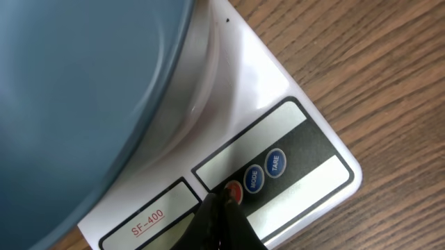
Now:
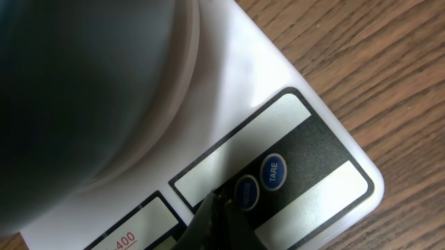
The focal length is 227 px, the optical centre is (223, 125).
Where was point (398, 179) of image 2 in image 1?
[374, 170]
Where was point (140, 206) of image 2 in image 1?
[168, 189]
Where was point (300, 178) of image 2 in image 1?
[296, 168]
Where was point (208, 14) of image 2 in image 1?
[225, 34]
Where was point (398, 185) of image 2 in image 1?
[374, 175]
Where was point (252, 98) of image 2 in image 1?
[259, 104]
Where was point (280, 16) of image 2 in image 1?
[283, 33]
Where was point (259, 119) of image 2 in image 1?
[264, 121]
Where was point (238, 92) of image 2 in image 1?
[248, 99]
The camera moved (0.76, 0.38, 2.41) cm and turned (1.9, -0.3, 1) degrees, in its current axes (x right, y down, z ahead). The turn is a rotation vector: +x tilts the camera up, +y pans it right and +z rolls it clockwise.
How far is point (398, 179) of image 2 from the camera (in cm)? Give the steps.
Same point in image 1: (374, 170)
Lens distortion: small
Corrected for the turn = (374, 170) rotated by (-1.9, 0.3, -1) degrees = (378, 175)
Disparity in x = 378 - 398 = -20 px
Pixels from centre = 378 - 223 = 155 px
Depth = (focal length × move right - pixels from centre × move ahead) / disparity = (227 × 0.76 - 155 × 2.41) / (-20) = (172.52 - 373.55) / (-20) = -201.03 / (-20) = 10.1 cm
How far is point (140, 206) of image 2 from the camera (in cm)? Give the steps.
Same point in image 1: (168, 189)
Lens distortion: small
Corrected for the turn = (168, 189) rotated by (-1.9, 0.3, -1) degrees = (170, 198)
Disparity in x = 170 - 140 = 30 px
Pixels from centre = 170 - 223 = -53 px
Depth = (focal length × move right - pixels from centre × move ahead) / disparity = (227 × 0.76 - (-53) × 2.41) / 30 = (172.52 - (-127.73)) / 30 = 300.25 / 30 = 10.0 cm
